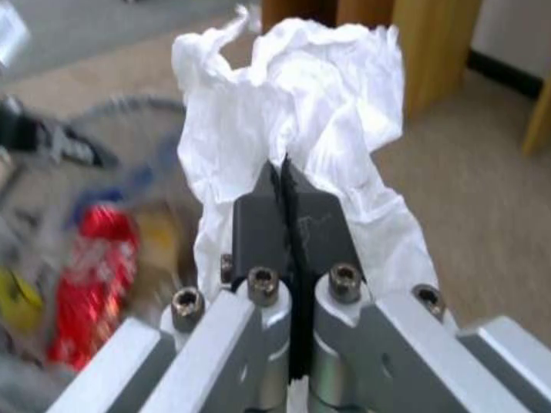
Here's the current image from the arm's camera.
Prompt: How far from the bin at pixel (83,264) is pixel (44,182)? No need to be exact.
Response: It comes to 7 centimetres.

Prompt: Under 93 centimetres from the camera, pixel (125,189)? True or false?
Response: true

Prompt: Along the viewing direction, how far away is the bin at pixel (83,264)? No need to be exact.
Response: The depth is 36 centimetres.

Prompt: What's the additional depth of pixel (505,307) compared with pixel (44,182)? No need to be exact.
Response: About 38 centimetres.

